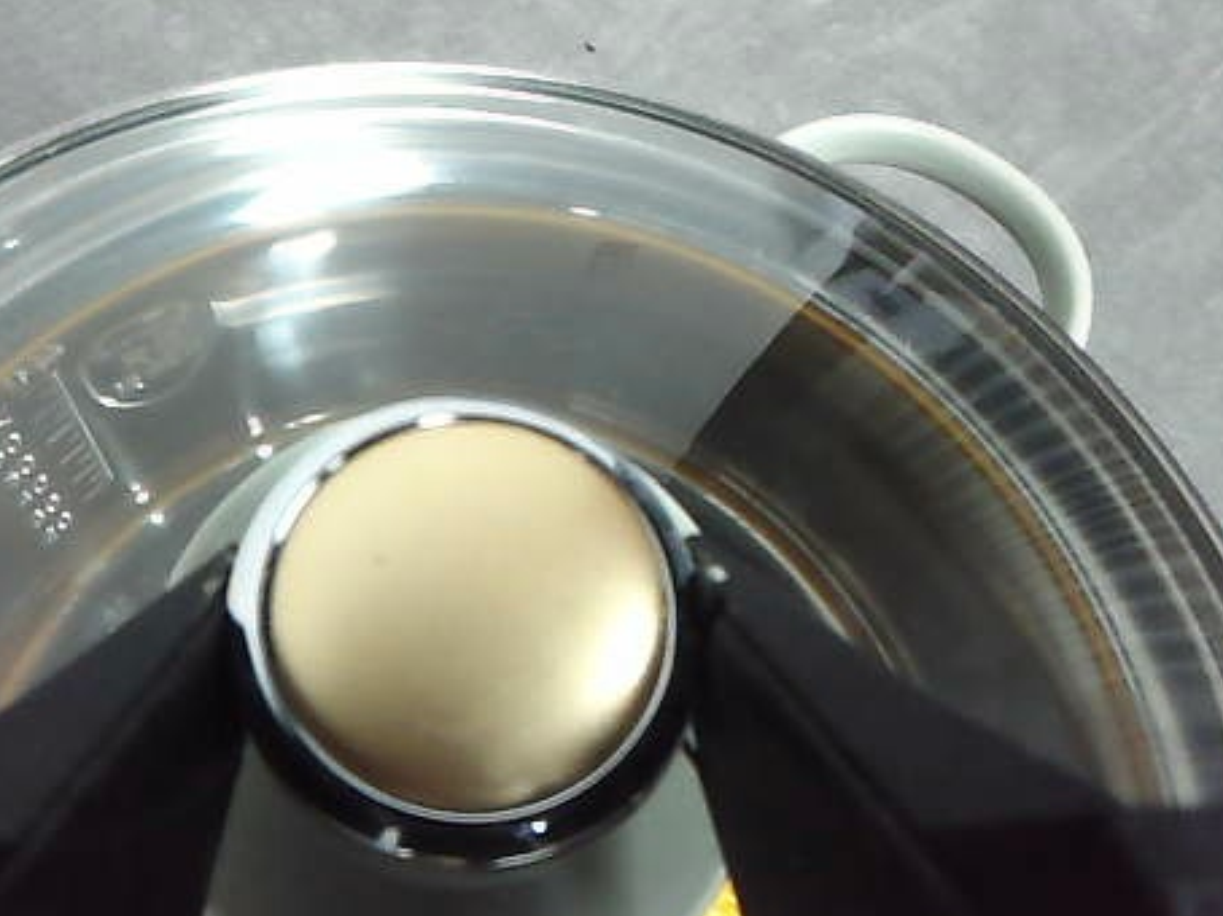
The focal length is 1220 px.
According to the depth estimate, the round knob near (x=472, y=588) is 10.9 centimetres from the camera.
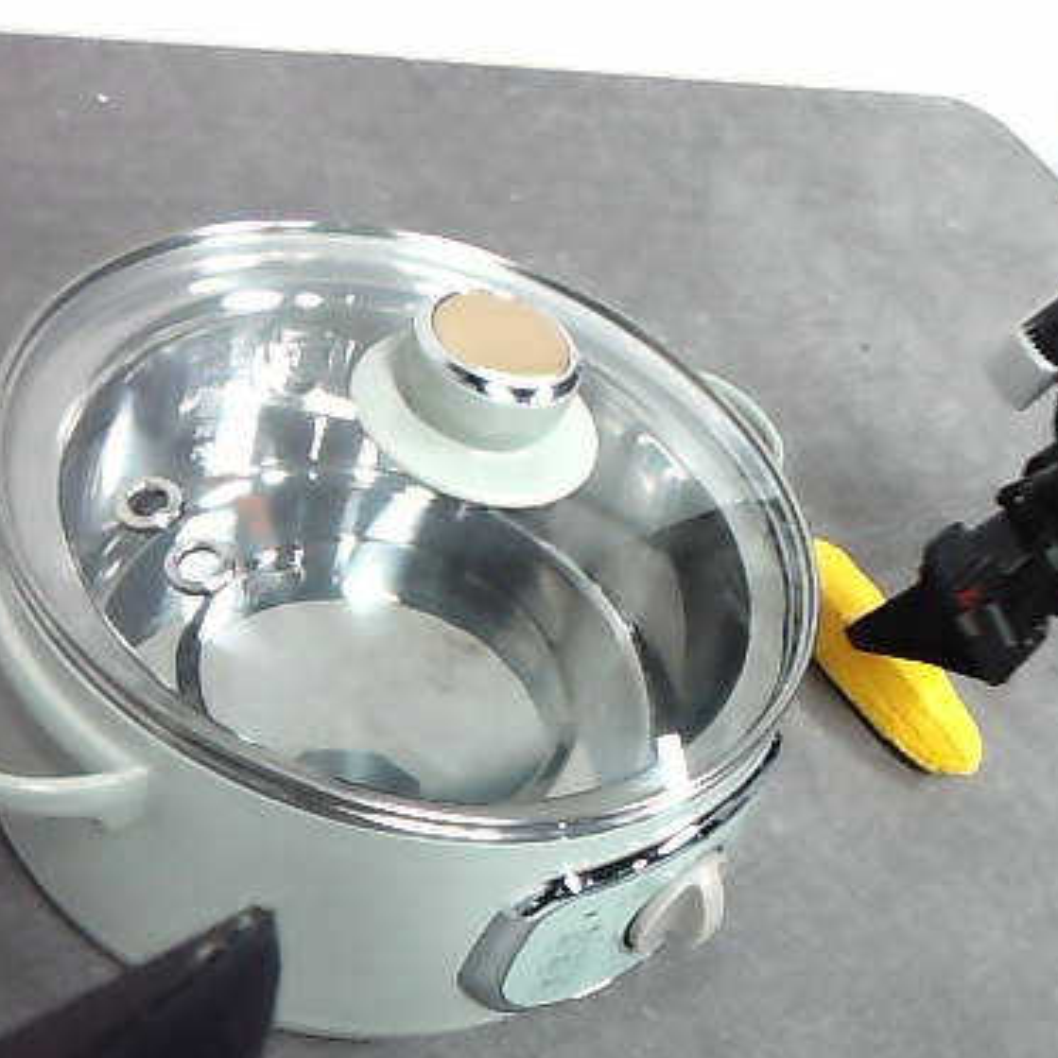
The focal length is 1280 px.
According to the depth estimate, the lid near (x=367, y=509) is 46.1 centimetres from the camera.
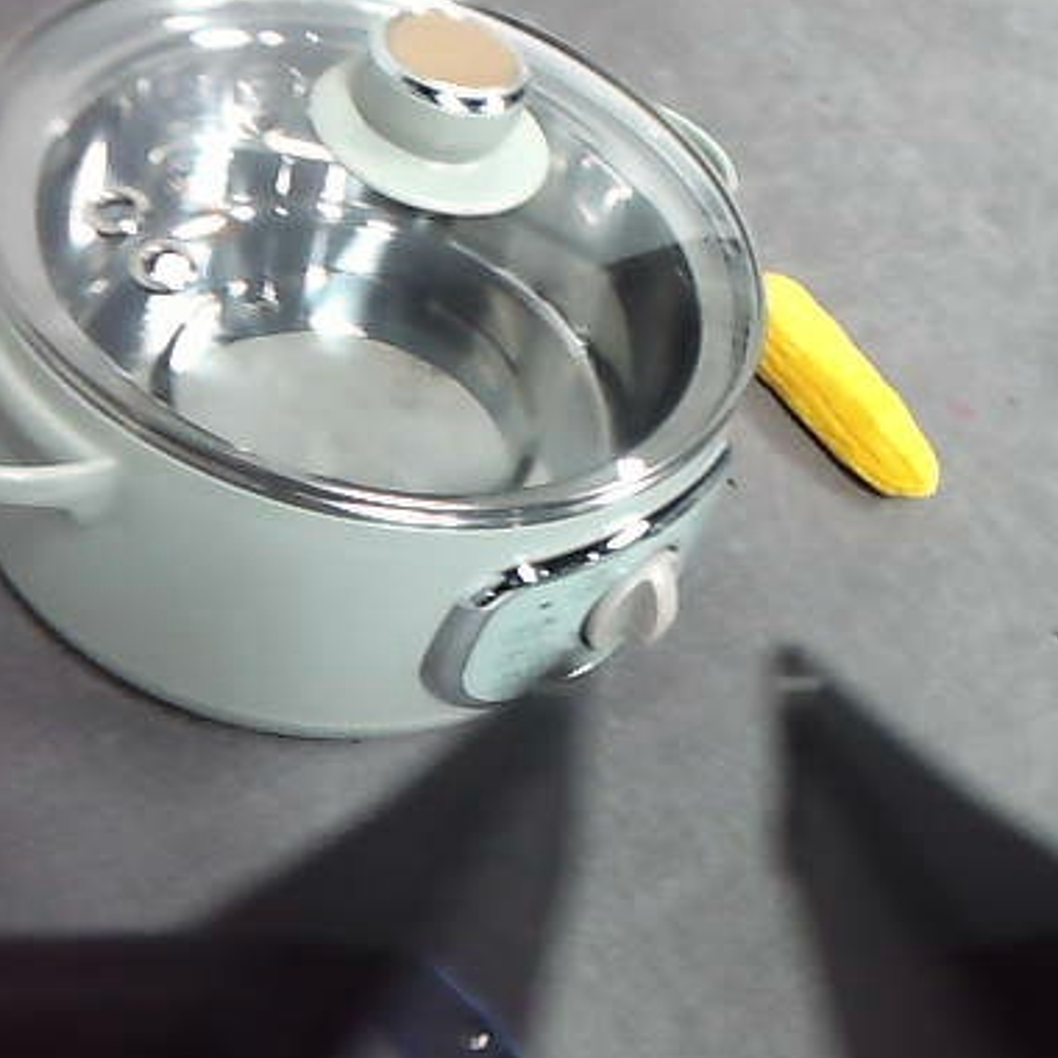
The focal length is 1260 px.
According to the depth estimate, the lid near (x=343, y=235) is 46.9 centimetres from the camera.
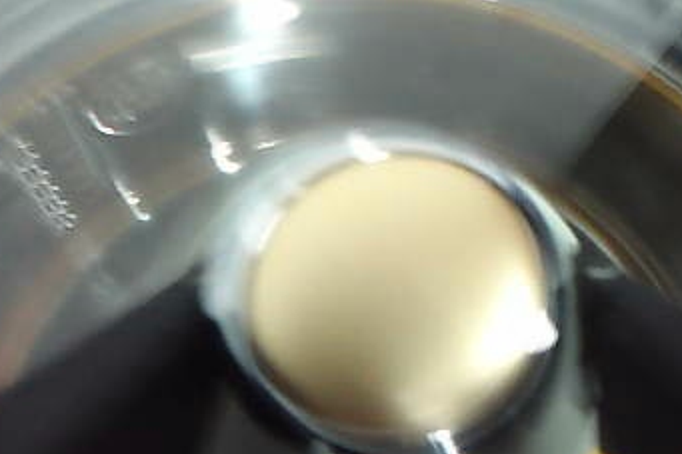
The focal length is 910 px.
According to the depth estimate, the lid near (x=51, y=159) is 20.3 centimetres from the camera.
